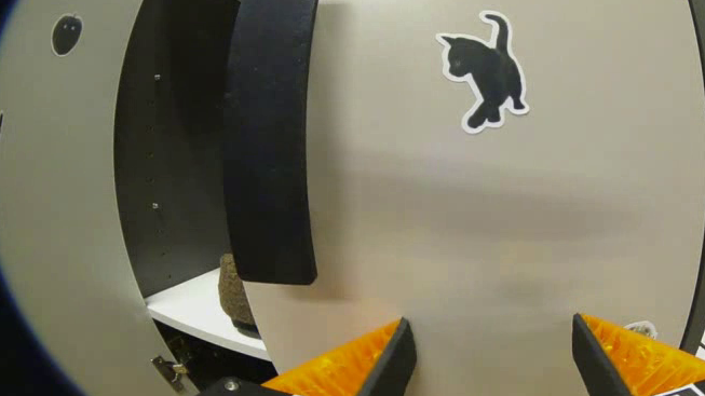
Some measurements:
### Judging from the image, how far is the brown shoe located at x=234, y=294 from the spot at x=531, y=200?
282 mm

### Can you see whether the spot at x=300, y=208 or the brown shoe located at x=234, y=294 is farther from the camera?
the brown shoe located at x=234, y=294

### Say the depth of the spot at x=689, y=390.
46 mm

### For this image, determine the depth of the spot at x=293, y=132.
120 mm

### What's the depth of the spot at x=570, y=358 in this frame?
140 mm

